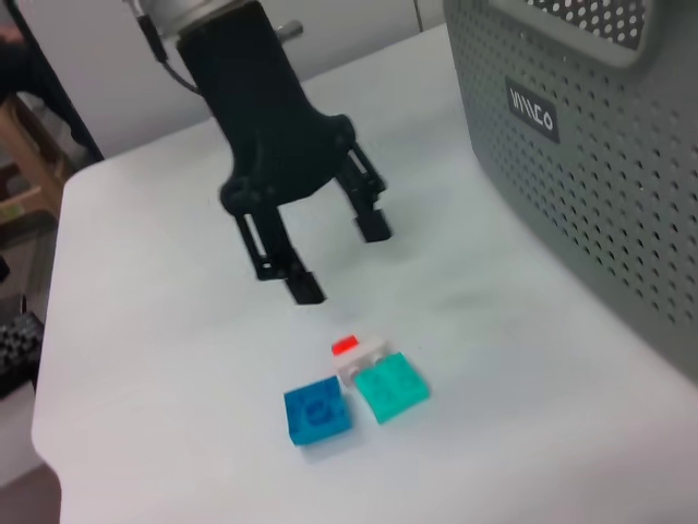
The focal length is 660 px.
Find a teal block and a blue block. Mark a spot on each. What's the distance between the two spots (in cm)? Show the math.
Teal block: pixel (390, 386), depth ≈ 35.3 cm
Blue block: pixel (316, 408), depth ≈ 35.4 cm
Difference across the image ≈ 4.1 cm
Depth difference = 35.4 - 35.3 = 0.1 cm
Total distance = √(difference across the image² + depth difference²) = √(4.1² + 0.1²) = 4.1 cm
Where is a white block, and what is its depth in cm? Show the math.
Position in the image: (369, 352)
Opposite edges: (337, 373), (387, 347)
Apparent size = √((387 - 337)² + (373 - 347)²) = 56 px
Physical size ≈ 3.2 cm
Distance from the camera = focal length · physical size / apparent size = 660 · 3.2 / 56 = 37.7 cm
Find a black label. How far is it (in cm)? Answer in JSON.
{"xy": [529, 108], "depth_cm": 34.7}
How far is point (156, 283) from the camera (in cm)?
51.5
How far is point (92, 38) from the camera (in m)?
0.694
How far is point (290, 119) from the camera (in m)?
0.328
